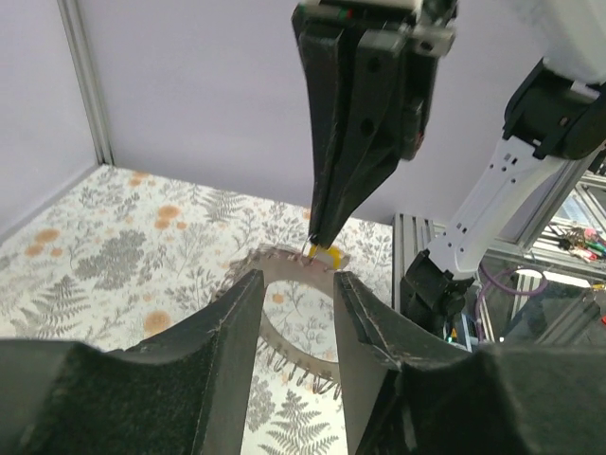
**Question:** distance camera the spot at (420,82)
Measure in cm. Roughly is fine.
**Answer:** 20 cm

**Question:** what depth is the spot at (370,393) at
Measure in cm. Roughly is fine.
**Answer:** 7 cm

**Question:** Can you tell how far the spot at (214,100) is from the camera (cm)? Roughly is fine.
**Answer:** 79 cm

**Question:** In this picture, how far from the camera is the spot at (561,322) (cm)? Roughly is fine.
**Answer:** 68 cm

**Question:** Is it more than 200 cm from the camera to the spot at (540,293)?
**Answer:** no

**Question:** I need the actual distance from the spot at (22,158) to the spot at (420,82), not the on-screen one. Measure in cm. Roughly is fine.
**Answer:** 79 cm

